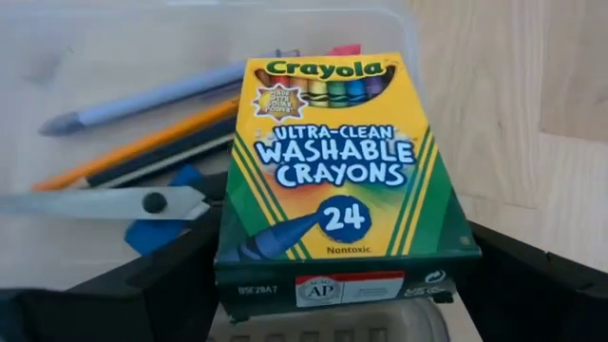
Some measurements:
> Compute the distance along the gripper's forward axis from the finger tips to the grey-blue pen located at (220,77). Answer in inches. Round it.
3 in
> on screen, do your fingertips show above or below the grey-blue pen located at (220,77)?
below
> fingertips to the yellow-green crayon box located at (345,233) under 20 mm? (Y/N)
N
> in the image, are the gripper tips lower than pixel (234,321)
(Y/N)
N
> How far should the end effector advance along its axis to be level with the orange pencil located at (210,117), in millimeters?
63 mm
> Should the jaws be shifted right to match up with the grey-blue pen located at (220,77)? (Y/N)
N
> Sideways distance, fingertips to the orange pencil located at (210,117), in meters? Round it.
0.06 m left
